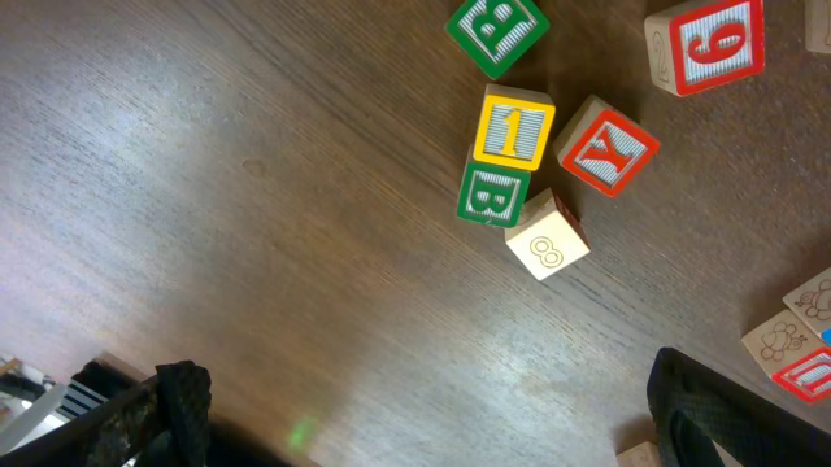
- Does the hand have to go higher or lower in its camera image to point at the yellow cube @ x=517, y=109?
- Up
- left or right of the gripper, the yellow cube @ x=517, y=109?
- Right
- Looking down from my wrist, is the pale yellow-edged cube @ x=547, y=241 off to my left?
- No
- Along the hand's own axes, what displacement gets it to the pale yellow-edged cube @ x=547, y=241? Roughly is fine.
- Right by 0.06 m; down by 0.02 m; forward by 0.11 m
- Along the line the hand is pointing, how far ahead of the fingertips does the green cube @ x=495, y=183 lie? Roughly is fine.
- About 0.12 m
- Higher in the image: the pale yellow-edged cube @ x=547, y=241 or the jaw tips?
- The pale yellow-edged cube @ x=547, y=241
